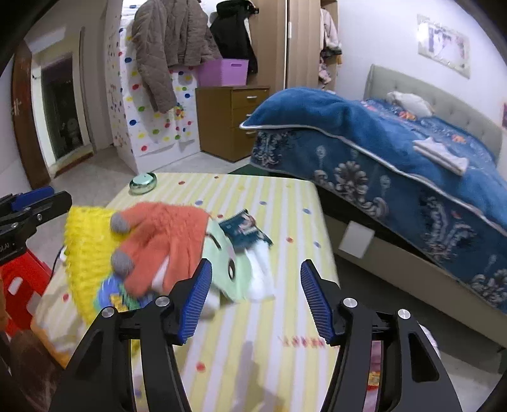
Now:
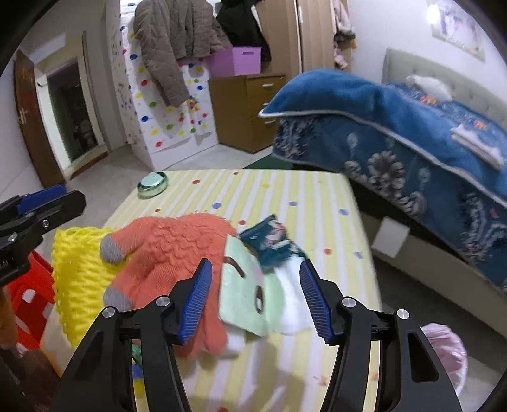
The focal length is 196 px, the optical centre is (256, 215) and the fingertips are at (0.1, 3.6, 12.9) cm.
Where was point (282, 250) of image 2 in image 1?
[251, 236]
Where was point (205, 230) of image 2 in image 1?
[192, 212]
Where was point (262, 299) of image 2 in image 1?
[234, 270]
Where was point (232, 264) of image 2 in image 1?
[212, 238]
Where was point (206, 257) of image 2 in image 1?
[192, 231]
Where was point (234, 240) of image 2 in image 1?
[214, 223]
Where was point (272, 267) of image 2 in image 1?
[243, 248]
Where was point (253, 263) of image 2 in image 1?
[228, 243]
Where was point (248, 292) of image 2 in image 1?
[223, 261]
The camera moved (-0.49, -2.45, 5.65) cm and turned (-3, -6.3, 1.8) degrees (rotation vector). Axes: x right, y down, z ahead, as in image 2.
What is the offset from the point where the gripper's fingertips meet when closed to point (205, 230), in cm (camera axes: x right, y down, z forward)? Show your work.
Match in image 1: (192, 212)
Lens distortion: small
Without the rotation = (192, 212) rotated by (3, 6.3, -1.8) degrees = (215, 204)
Shift in y = 204 - 230 = -26 px
Pixels from centre = 204 - 215 = -11 px
Depth = (focal length * move down - pixels from centre * move ahead) / shift = (196 * (-2.45) - (-11) * 5.65) / (-26) = (-480.2 - (-62.15)) / (-26) = -418.05 / (-26) = 16.1 cm
Right of the camera = (x - centre x) * depth / focal length = (205 - 256) * 16.1 / 196 = -4.2 cm
Down from the camera = (y - centre y) * depth / focal length = (230 - 215) * 16.1 / 196 = 1.2 cm
From the fingertips = (right, down, depth) - fingertips = (-4.2, 1.2, 16.1) - (0.1, 3.6, 12.9) = (-4.3, -2.4, 3.2) cm
Would closing now pinch that exact spot? no
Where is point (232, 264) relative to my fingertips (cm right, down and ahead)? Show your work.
Match in image 1: (212, 238)
Lens distortion: small
Without the rotation = (212, 238) rotated by (3, 6.3, -1.8) degrees = (235, 228)
Shift in y = 228 - 264 = -36 px
Pixels from centre = 228 - 215 = 13 px
Depth = (focal length * move down - pixels from centre * move ahead) / shift = (196 * (-2.45) - 13 * 5.65) / (-36) = (-480.2 - 73.45) / (-36) = -553.65 / (-36) = 15.4 cm
Right of the camera = (x - centre x) * depth / focal length = (232 - 256) * 15.4 / 196 = -1.9 cm
Down from the camera = (y - centre y) * depth / focal length = (264 - 215) * 15.4 / 196 = 3.9 cm
From the fingertips = (right, down, depth) - fingertips = (-1.9, 3.9, 15.4) - (0.1, 3.6, 12.9) = (-2.0, 0.3, 2.5) cm
Would closing now pinch that exact spot? no
